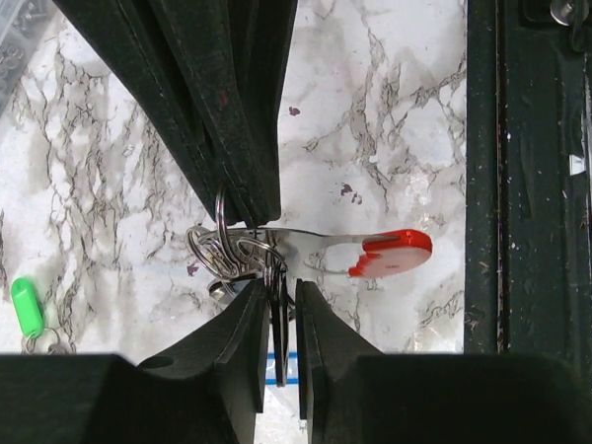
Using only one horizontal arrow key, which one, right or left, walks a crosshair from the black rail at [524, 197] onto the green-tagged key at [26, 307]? left
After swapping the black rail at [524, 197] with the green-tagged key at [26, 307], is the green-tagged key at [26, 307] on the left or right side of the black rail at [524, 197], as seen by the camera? right
